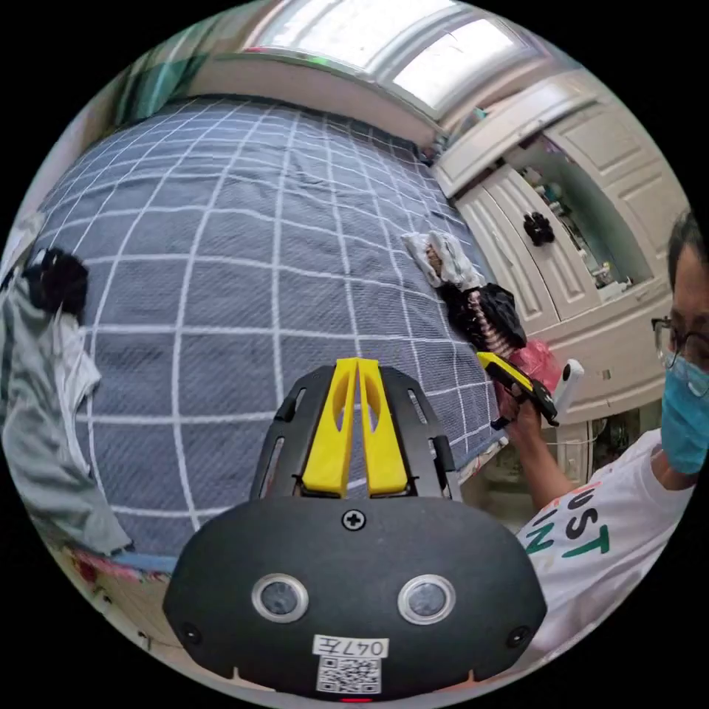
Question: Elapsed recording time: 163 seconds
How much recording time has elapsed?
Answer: 163 seconds

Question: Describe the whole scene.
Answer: A fisheye view shows a bedroom with a large bed, a bright window and white cabinets. Clothes and other fabric items lie along the sides of the bed, and a person wearing glasses and a face mask is at the right. A black gripper with yellow fingers is in the foreground.

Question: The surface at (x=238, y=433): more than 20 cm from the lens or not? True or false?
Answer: true

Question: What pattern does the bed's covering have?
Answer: It has a grid pattern of white lines on a grayish-blue background.

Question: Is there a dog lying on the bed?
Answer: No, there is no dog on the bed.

